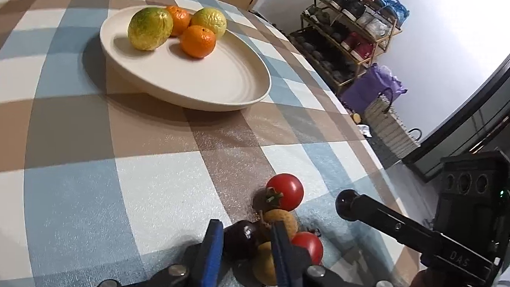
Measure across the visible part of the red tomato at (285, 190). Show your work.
Real size ≈ 3.0 cm
Endpoints: (267, 182), (302, 199)
Size in the image = √((302 - 267)² + (199 - 182)²) = 39 px
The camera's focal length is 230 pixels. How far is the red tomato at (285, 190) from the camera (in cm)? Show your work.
Distance from the camera = focal length × real size / size in the image = 230 × 3.0 / 39 = 17.7 cm
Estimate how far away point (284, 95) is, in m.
0.312
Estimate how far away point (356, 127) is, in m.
0.419
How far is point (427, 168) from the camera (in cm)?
201.2
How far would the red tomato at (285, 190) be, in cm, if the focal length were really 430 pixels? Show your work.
Distance from the camera = focal length × real size / size in the image = 430 × 3.0 / 39 = 33.1 cm
